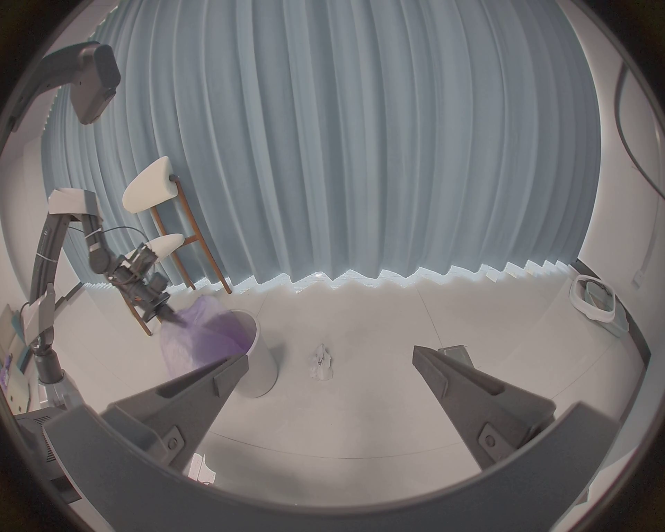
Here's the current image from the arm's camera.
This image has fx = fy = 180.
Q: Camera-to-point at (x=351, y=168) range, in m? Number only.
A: 0.702
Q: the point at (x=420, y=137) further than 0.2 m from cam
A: yep
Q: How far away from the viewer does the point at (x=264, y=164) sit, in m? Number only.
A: 0.634
